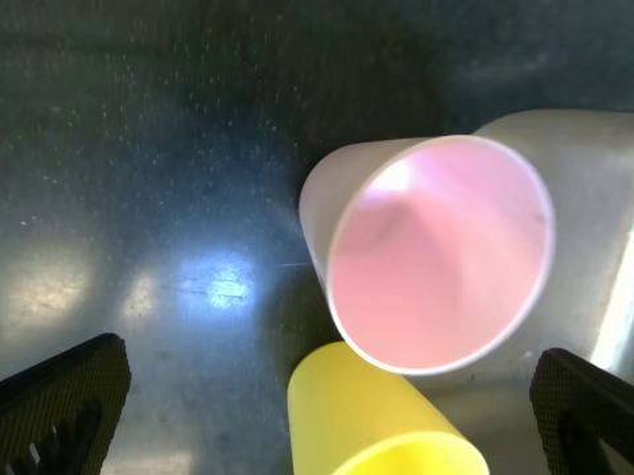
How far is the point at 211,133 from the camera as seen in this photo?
0.178 m

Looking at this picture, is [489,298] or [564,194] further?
[564,194]

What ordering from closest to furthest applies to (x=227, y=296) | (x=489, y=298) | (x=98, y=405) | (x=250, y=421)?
1. (x=98, y=405)
2. (x=489, y=298)
3. (x=227, y=296)
4. (x=250, y=421)

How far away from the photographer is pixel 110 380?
9.7cm

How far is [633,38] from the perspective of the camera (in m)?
0.233

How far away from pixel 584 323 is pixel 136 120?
11.09 inches

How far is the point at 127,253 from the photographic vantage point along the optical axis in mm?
181

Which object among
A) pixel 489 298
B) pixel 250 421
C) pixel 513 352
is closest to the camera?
pixel 489 298

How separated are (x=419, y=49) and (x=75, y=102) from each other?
14.7cm

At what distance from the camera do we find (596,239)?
25.9 centimetres

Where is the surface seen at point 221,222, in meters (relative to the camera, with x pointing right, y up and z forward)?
(-0.043, 0.007, 0.189)

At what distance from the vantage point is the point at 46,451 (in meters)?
0.079

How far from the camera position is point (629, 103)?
0.245 m

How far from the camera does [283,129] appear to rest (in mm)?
186

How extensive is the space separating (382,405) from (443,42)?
0.162 metres

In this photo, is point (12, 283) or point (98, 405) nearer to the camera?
point (98, 405)

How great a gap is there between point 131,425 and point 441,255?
166mm

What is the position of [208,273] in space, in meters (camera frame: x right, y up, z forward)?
(-0.050, -0.017, 0.194)

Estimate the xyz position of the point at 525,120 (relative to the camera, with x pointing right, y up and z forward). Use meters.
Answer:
(0.108, 0.061, 0.225)

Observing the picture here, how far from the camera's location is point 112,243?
178 millimetres

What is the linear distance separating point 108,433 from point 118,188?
0.106 m

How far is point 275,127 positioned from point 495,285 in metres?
0.109

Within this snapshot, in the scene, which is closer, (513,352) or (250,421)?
(250,421)
